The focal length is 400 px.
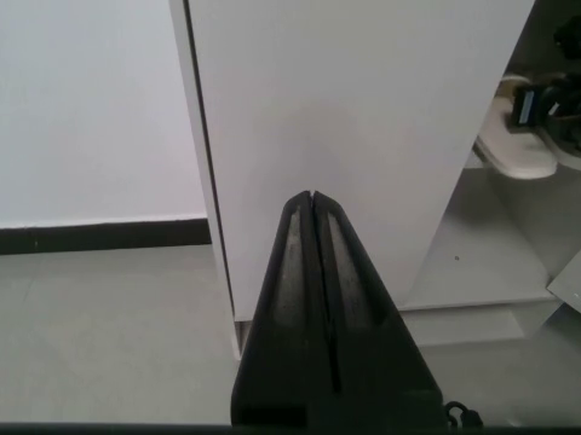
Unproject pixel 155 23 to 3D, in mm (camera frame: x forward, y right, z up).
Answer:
(475, -167, 239)

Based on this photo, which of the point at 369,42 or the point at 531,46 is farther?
the point at 531,46

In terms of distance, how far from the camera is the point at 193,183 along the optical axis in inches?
25.24

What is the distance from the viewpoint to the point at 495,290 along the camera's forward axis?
53.1 cm

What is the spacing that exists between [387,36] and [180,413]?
21.09 inches

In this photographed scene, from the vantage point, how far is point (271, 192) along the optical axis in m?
0.350

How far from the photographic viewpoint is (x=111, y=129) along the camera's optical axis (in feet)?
1.847

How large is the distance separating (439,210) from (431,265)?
0.611 ft

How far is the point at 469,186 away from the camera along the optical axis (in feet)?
2.120

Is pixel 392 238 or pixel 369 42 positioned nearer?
pixel 369 42

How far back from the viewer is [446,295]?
524 millimetres

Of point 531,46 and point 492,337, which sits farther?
point 492,337

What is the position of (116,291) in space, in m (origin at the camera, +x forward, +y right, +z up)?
(0.660, -0.302, -0.129)

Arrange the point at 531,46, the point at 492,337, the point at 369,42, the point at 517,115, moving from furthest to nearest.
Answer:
1. the point at 492,337
2. the point at 531,46
3. the point at 517,115
4. the point at 369,42

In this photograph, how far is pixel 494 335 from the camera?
0.650 m

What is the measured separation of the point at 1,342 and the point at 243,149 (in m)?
0.566

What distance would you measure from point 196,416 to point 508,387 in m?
0.469

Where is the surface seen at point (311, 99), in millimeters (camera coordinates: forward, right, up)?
(291, 14, 87)

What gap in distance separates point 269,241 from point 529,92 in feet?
0.985

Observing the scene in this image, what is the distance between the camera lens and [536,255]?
22.34 inches

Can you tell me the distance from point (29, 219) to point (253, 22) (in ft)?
1.981

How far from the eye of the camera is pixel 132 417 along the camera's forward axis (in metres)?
0.529

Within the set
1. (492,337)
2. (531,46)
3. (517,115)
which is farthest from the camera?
(492,337)
